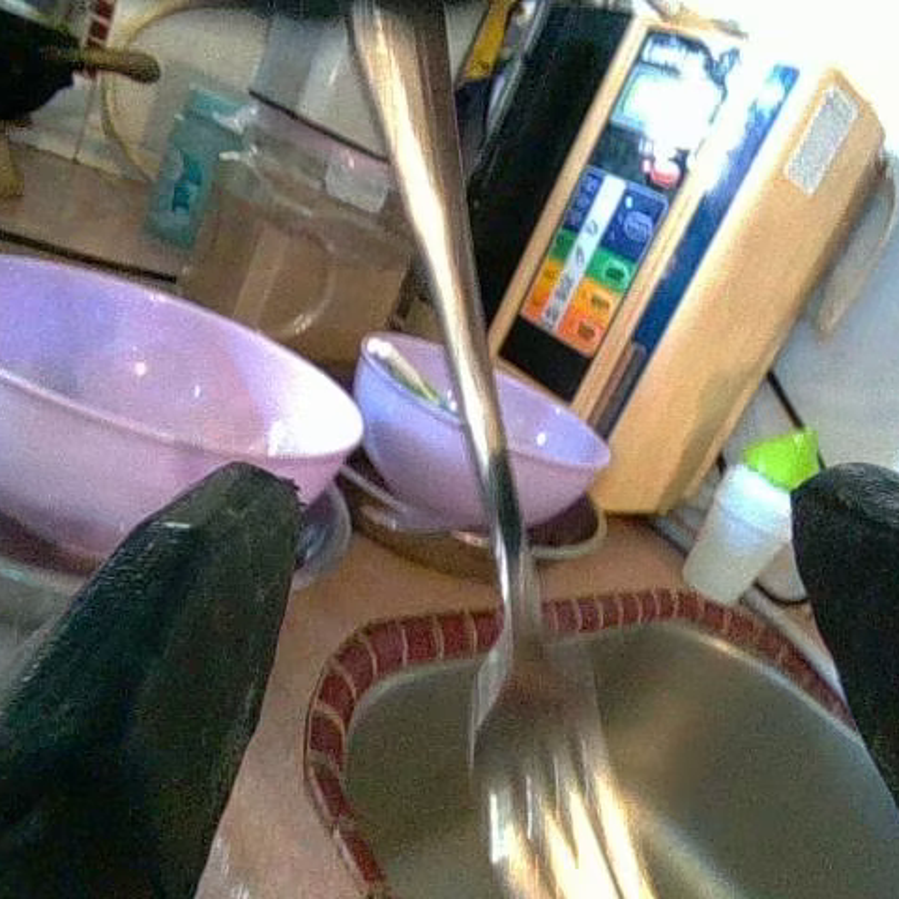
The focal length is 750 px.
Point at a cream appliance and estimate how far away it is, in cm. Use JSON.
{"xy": [716, 178], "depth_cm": 41.0}
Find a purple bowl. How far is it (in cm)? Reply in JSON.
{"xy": [96, 360], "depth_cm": 29.0}
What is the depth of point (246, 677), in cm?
8.1
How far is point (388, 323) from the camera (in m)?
0.514
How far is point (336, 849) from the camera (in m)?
0.195
